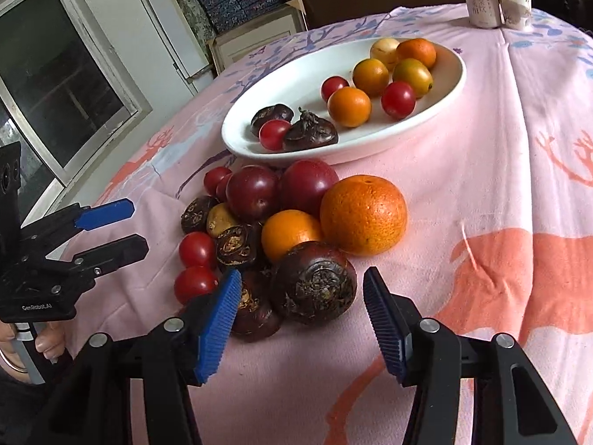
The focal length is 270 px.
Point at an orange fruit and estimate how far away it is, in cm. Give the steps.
Pixel: (363, 209)
Edge pixels: (320, 215), (407, 215)
Size in the image = 407 − 320 = 87 px
Real size ≈ 4.4 cm
Depth = focal length × real size / size in the image = 270 × 4.4 / 87 = 13.7 cm
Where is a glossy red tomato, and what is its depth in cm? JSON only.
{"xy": [398, 98], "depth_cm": 19.5}
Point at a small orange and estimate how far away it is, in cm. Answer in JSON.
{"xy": [349, 105], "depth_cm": 20.6}
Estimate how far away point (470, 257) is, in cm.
11.8
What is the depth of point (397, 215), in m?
0.124
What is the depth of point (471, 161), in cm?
15.9
